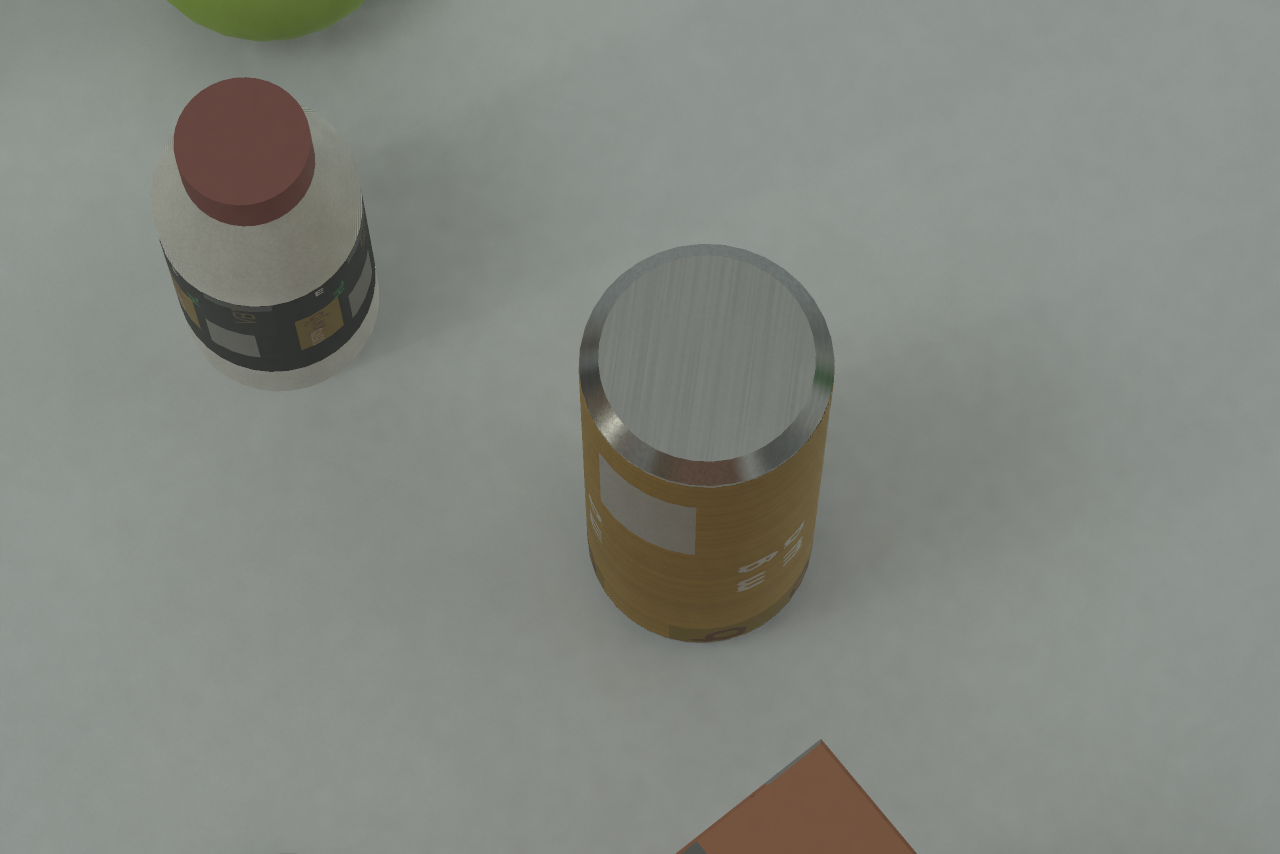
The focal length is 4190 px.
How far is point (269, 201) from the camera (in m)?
0.910
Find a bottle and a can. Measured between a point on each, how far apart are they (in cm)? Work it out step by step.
Bottle: at (265, 236), depth ~ 92.5 cm
Can: at (703, 439), depth ~ 85.9 cm
Offset in the image plane ~ 10.6 cm
Depth offset = 92.5 - 85.9 = 6.6 cm
Total distance = sqrt(offset in the image plane**2 + depth offset**2) = sqrt(10.6**2 + 6.6**2) = 12.5 cm
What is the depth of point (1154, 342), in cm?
100.7
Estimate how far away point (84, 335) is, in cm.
100.8
